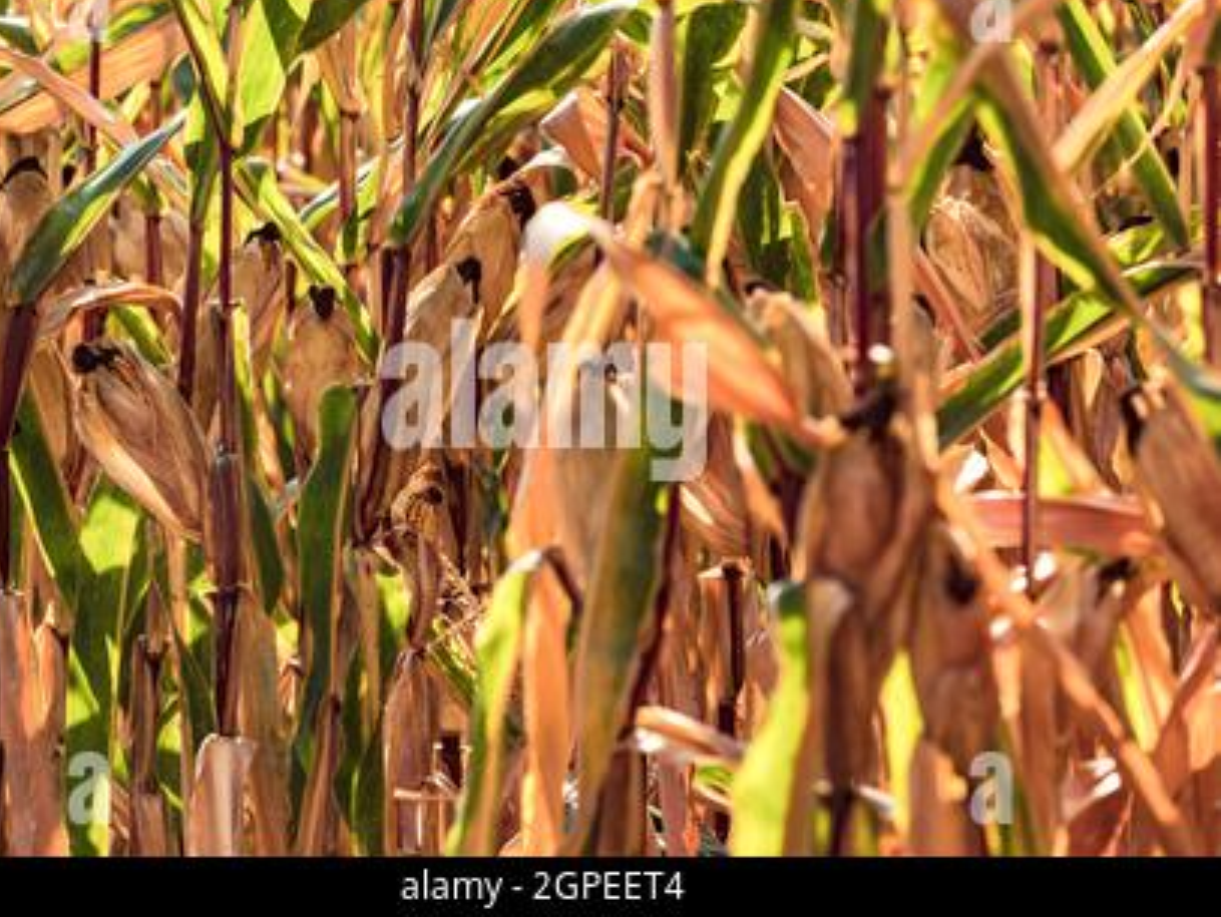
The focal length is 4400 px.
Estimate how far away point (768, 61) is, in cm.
334.7
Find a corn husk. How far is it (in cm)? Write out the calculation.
Position in the image: (142, 434)
Endpoints: (88, 344), (199, 536)
Size in pixels = √((199 - 88)² + (536 - 344)²) = 222 px
True size ≈ 21.0 cm
Distance from the camera = focal length × true size / size in pixels = 4400 × 21.0 / 222 = 416.2 cm
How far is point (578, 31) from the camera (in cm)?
393.5
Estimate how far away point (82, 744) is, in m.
4.238
